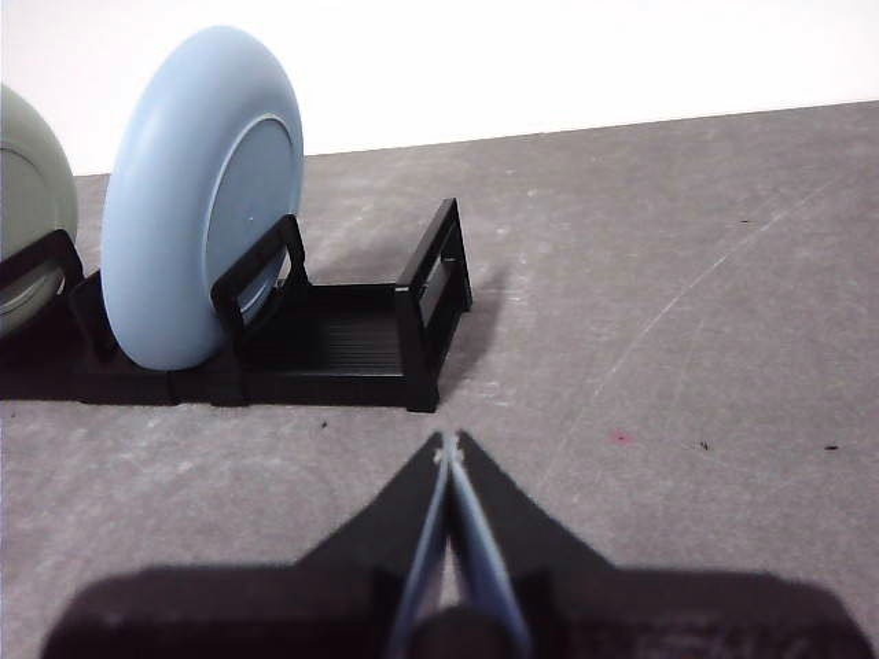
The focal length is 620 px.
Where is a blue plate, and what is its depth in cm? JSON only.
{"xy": [206, 177], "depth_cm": 29.6}
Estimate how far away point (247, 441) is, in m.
0.34
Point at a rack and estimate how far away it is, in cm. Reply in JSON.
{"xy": [352, 343], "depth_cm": 40.4}
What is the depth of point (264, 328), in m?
0.40
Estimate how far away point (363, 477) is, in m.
0.31
